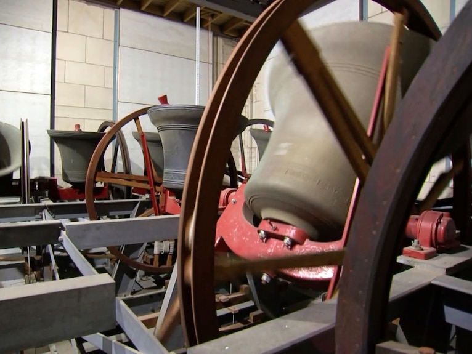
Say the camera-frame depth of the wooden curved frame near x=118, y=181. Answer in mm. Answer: That's 3629 millimeters.
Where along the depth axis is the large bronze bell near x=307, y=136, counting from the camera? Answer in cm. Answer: About 190.7 centimeters from the camera.
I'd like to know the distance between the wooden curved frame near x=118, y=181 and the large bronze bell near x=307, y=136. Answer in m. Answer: Close to 2.136 meters.
